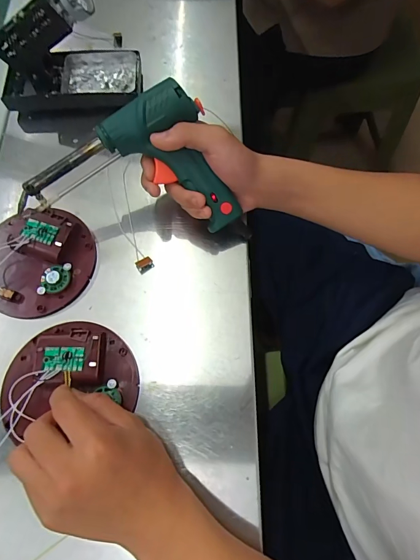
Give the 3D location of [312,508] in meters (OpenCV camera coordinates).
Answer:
(0.125, 0.277, 0.422)

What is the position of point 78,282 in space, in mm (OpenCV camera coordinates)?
(-136, 2, 361)

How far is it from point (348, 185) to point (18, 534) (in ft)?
1.42

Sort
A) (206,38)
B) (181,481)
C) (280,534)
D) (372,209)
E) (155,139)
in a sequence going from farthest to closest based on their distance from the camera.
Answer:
(206,38) > (280,534) > (372,209) > (155,139) > (181,481)

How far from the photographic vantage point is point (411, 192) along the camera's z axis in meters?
0.34

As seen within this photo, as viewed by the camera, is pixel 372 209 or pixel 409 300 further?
pixel 409 300

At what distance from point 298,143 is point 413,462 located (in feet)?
4.68

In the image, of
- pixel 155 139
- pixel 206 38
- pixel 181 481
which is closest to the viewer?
pixel 181 481

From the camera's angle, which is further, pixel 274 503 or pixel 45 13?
pixel 274 503

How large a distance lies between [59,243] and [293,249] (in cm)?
31.9

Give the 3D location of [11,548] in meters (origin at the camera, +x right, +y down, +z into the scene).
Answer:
(-0.161, 0.218, 0.289)

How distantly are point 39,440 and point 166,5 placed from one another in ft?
1.96

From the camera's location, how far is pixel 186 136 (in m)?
0.31

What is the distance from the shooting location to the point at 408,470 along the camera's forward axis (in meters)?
0.23

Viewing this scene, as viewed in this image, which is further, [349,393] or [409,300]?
[409,300]

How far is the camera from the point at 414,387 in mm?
286

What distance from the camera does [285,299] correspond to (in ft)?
1.74

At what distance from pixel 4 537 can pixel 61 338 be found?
164 millimetres

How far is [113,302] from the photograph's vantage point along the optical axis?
36.0 centimetres

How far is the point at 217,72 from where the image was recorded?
0.46 metres

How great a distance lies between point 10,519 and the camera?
29.6 centimetres

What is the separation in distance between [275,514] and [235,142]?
0.43 m

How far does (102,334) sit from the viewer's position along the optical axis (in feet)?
1.09
